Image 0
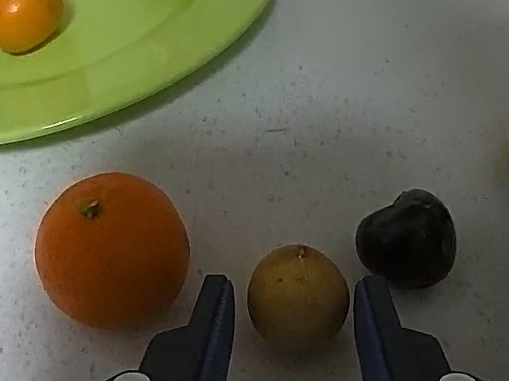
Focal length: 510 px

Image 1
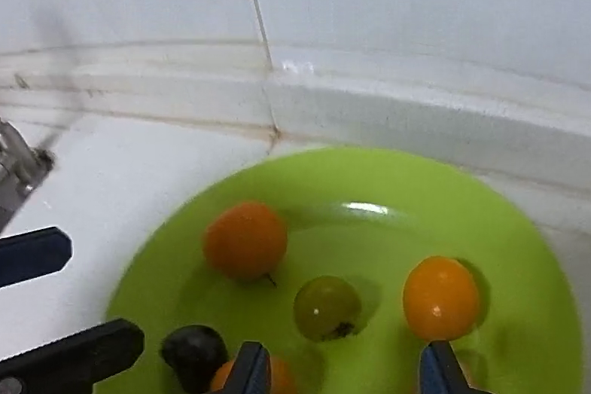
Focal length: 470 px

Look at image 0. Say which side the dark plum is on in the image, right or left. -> right
